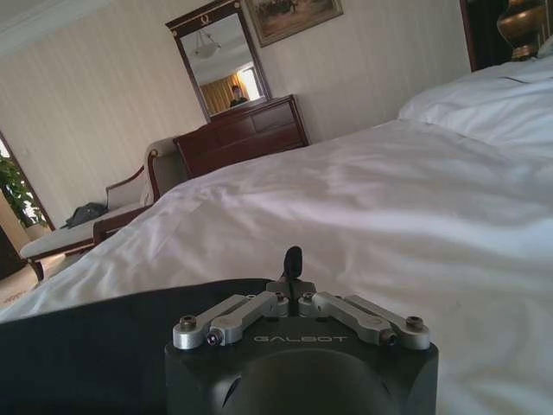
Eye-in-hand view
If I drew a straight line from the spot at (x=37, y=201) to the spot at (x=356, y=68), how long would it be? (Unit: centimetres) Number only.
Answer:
387.6
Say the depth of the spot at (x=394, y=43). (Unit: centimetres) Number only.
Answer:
302.3
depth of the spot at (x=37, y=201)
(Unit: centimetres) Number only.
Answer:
399.7
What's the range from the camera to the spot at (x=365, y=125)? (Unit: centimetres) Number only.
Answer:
325.6
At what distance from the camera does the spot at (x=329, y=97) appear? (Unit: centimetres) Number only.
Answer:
323.7
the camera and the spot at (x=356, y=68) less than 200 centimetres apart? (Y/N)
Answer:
N
